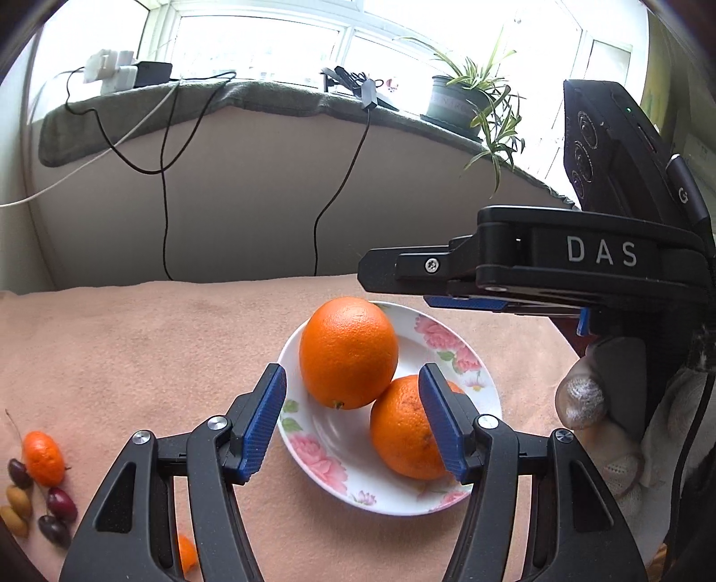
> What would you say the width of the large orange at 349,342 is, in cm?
6.0 cm.
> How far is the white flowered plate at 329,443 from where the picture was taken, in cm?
15.9 cm.
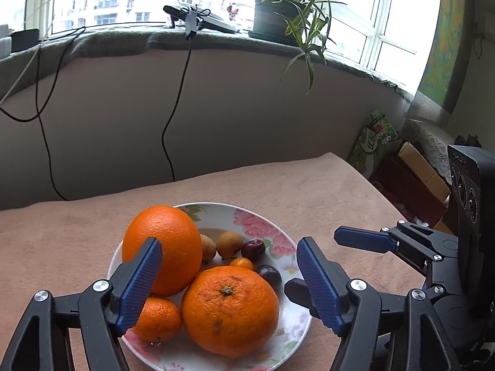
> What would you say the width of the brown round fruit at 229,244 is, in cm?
2.3 cm.
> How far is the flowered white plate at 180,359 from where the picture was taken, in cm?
12.2 cm.
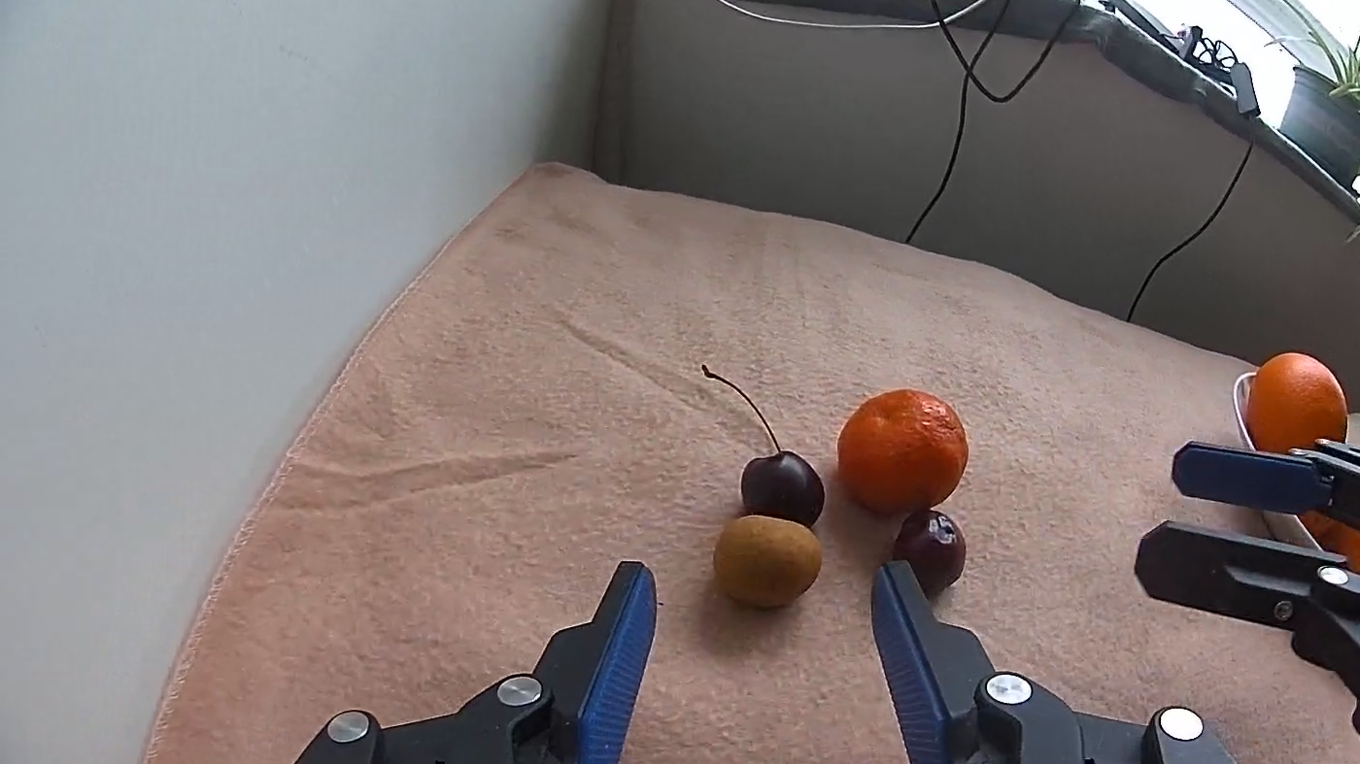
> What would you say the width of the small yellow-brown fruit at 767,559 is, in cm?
2.7 cm.
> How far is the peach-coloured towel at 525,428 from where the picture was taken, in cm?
17.7 cm.
